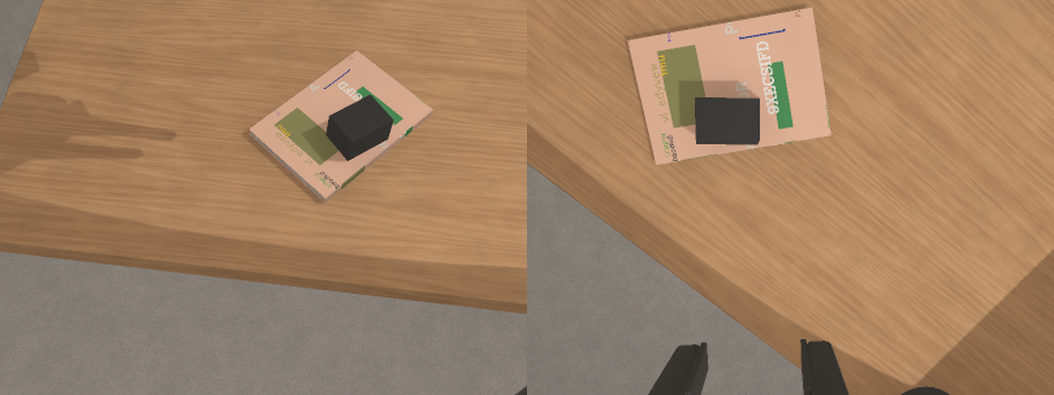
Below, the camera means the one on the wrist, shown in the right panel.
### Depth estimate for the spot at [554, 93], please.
41.4 cm

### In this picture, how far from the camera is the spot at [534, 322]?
135.8 cm

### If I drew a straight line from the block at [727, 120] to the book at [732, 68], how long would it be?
6.2 cm

